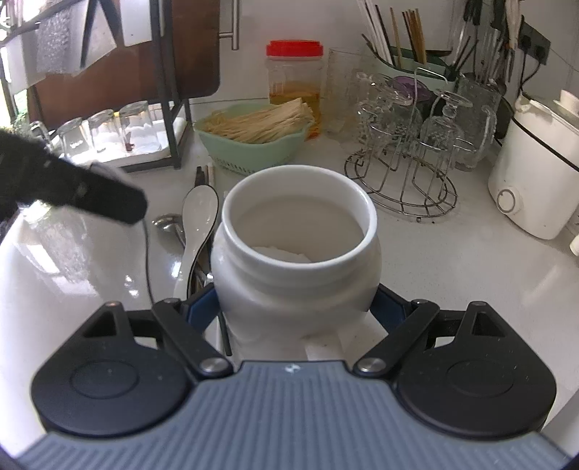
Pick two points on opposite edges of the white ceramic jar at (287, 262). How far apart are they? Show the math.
True size ≈ 6.9 cm
Opposite edges: (211, 262), (381, 262)
Apparent size = 381 − 211 = 170 px
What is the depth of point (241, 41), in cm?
37.9
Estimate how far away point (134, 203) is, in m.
0.110
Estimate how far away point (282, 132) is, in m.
0.304
